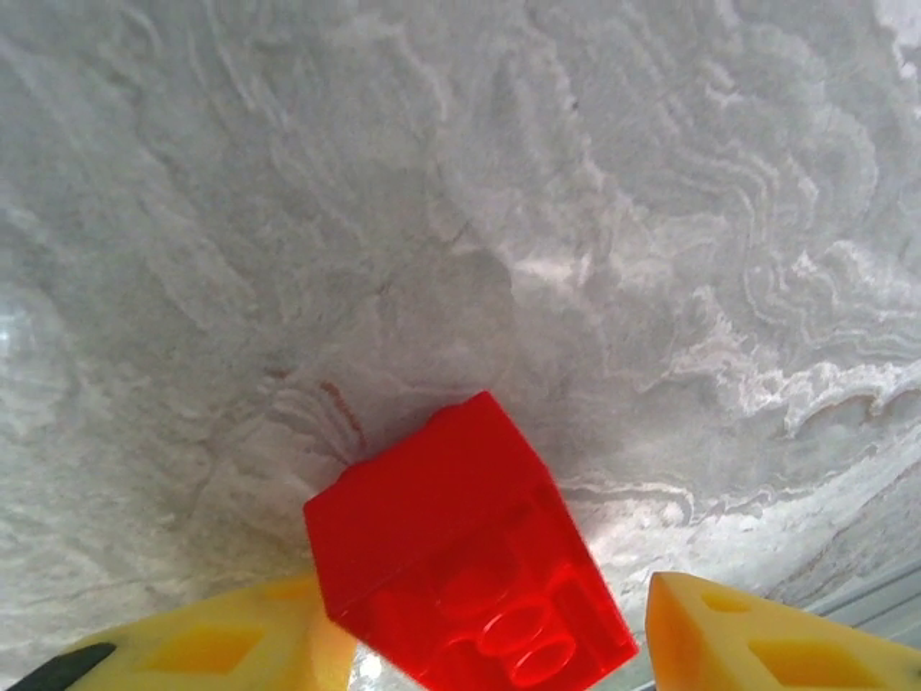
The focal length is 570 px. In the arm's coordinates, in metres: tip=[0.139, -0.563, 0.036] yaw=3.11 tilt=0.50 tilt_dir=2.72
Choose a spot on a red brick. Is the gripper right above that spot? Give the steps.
Red brick: at (461, 562)
Spot straight below the gripper: (475, 558)
Gap right in the image ≈ -0.007 m
Gap up in the image ≈ 0.016 m
Image right, in the arm's axes = (cos(yaw), sin(yaw)) = (cos(3.11), sin(3.11)) = (-1.000, 0.032)
Image up, in the arm's axes = (-sin(yaw), cos(yaw)) = (-0.032, -1.000)
Move = gap right × image right + gap up × image up = -0.007 × (-1.000, 0.032) + 0.016 × (-0.032, -1.000) = (0.006, -0.016) m
New position = tip + move = (0.139, -0.563) + (0.006, -0.016) = (0.145, -0.579) m
Length of the move = √(0.006² + (-0.016)²) = 0.017 m
Lined up (within 0.02 m)? 0.017 < 0.02, so yes
